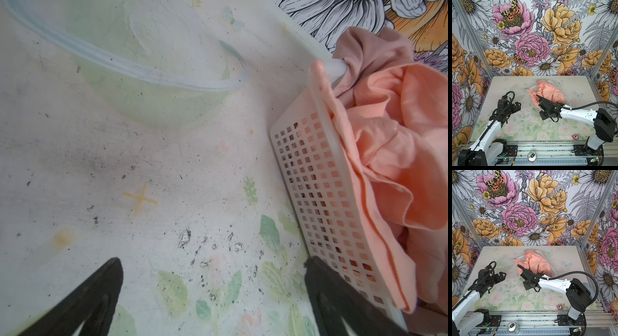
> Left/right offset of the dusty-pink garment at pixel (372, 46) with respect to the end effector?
20.6 centimetres right
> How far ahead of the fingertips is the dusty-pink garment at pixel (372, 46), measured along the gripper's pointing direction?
21.5 centimetres
